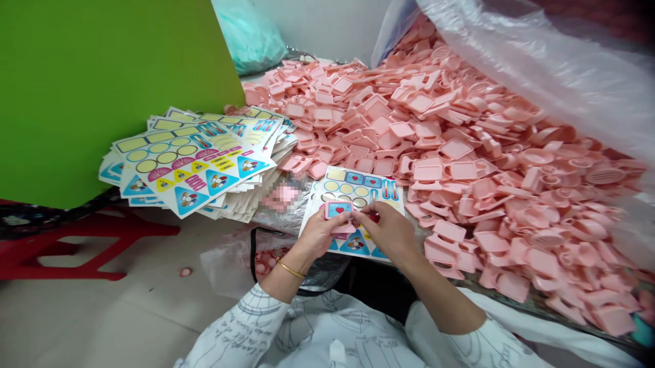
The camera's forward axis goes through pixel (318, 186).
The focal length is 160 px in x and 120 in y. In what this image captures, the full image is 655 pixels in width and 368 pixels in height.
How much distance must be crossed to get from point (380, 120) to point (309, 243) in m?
0.43

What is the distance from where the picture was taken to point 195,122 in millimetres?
400

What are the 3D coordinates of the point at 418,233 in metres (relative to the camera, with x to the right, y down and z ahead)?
(0.228, 0.142, 0.370)

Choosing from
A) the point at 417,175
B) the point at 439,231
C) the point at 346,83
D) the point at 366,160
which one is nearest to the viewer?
the point at 439,231

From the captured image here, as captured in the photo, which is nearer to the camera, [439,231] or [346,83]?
[439,231]

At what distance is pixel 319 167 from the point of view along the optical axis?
1.439ft

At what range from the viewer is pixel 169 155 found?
0.32m

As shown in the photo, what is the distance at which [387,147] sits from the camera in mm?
440

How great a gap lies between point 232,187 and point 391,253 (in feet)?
0.98

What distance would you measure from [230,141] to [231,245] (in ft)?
1.32

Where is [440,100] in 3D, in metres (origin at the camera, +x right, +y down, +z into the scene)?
(0.290, -0.271, 0.385)

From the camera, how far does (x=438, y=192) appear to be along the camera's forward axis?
39.0cm

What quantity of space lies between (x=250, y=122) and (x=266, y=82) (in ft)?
1.34

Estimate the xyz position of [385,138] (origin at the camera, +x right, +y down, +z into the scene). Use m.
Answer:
(0.180, -0.169, 0.433)

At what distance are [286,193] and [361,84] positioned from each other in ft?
1.60

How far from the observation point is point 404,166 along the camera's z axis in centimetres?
42.5

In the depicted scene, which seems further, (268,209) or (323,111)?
(323,111)

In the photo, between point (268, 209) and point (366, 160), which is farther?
point (366, 160)

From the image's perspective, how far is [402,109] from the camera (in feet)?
1.45

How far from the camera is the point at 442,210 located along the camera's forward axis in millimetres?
383

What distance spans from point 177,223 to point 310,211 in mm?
1087

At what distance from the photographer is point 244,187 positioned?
294 millimetres

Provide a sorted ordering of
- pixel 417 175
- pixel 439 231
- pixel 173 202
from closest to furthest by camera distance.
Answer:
pixel 173 202, pixel 439 231, pixel 417 175
